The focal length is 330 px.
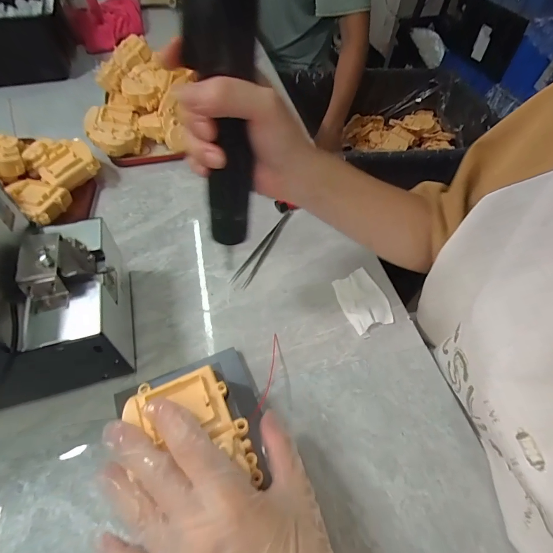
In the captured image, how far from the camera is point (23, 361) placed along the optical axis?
22.5 cm

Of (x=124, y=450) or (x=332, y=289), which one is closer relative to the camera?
(x=124, y=450)

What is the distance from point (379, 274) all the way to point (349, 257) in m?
0.039

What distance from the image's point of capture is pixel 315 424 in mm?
277

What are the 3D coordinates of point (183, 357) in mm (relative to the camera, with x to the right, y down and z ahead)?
(-88, 77, 308)

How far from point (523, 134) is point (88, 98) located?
70.1 centimetres

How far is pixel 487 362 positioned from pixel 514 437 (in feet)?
0.150

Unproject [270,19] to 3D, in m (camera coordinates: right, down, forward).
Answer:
(-0.016, -0.731, 0.929)

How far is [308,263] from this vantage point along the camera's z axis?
38.4 centimetres

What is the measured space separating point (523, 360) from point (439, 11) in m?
2.692

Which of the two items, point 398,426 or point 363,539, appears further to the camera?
point 398,426

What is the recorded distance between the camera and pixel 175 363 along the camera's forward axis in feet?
0.995

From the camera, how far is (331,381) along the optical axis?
0.300 metres

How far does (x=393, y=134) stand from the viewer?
0.907 metres

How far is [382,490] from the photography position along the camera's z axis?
24.9 centimetres

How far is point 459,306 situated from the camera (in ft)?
0.906

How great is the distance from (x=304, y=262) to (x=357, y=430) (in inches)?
7.33

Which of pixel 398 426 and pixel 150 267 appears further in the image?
pixel 150 267

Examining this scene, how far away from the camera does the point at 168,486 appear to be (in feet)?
0.595

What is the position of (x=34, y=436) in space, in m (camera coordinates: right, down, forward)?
(-0.196, 0.130, 0.265)

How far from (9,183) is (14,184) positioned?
1.7 centimetres

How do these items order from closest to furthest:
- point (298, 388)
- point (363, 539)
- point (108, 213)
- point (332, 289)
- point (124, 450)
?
point (124, 450) → point (363, 539) → point (298, 388) → point (332, 289) → point (108, 213)

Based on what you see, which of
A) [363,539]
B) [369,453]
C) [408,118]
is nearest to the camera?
[363,539]
